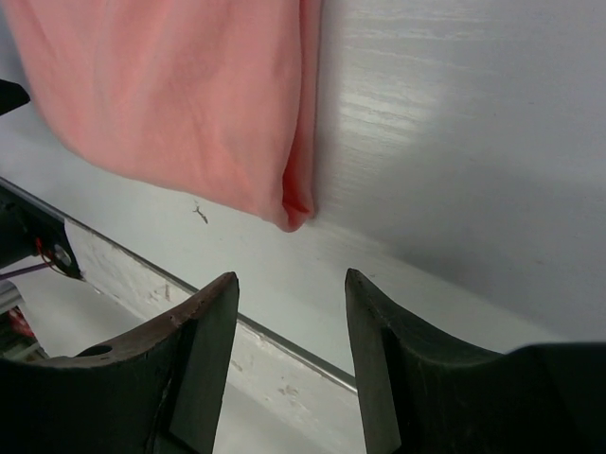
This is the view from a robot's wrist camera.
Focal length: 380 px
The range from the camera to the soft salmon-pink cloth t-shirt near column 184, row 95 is 6.6 inches.
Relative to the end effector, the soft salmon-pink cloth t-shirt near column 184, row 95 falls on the left.
